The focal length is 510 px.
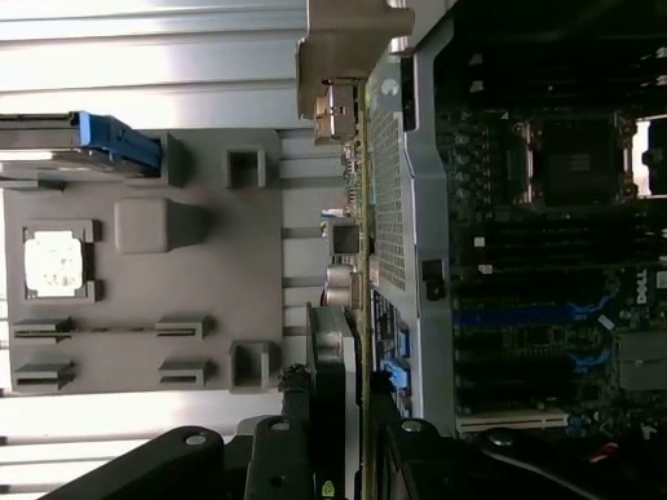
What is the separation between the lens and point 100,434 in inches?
16.12

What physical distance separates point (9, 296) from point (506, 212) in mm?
396

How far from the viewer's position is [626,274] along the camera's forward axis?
0.411m

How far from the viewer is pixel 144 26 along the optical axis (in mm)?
393

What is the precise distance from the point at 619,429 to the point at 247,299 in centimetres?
31.6

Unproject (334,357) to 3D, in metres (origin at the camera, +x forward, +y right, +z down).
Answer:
(0.137, 0.000, 0.029)

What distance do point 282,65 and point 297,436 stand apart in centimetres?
35.2

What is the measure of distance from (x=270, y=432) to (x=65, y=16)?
415 mm

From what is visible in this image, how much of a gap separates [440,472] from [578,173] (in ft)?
1.207

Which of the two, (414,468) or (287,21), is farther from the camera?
(287,21)

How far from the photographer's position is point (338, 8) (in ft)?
0.384

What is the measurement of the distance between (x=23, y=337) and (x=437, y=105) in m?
0.359

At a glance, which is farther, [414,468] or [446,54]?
[446,54]

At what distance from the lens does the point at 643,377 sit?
412mm

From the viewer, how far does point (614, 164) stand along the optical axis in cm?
40.2

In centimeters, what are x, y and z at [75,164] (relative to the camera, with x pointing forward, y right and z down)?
(27.9, -14.6, -4.8)

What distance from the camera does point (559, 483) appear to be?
0.296 feet

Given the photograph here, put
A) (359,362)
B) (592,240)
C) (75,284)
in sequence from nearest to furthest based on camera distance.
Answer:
(359,362), (75,284), (592,240)

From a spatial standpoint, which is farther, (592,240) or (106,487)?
(592,240)

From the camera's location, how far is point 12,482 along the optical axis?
40.9 cm

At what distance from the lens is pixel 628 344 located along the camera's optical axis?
409 millimetres

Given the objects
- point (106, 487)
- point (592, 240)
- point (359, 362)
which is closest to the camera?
point (106, 487)

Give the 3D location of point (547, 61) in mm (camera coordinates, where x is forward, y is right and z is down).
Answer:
(395, 164, -145)
